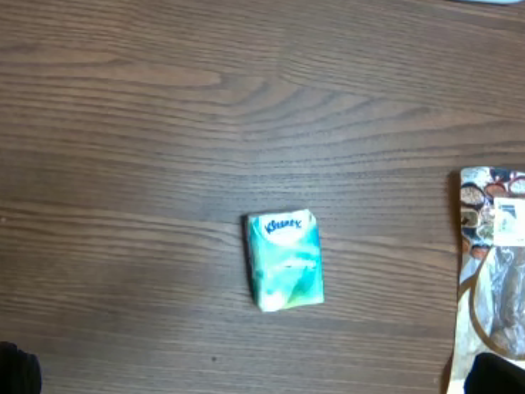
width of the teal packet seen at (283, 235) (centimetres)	5.4
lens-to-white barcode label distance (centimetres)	41.1
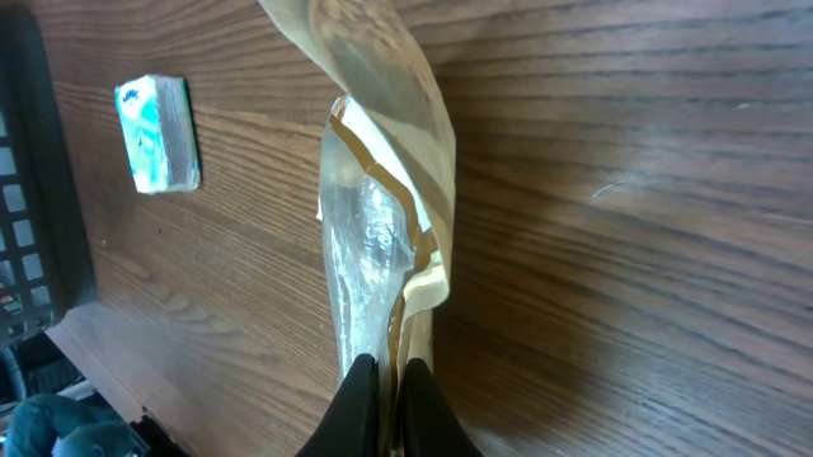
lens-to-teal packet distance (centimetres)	26.1
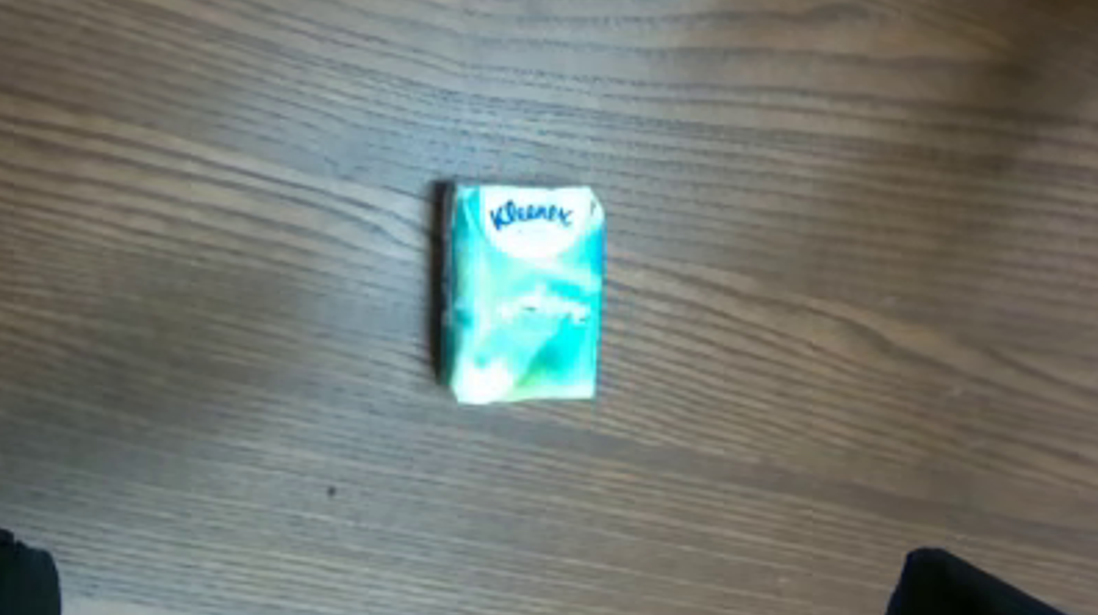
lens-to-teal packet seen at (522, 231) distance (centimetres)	30.7
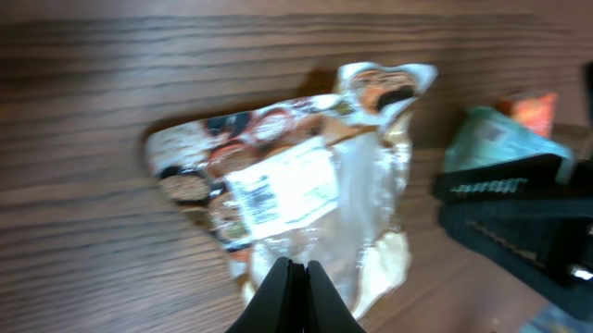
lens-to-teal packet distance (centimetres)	24.1
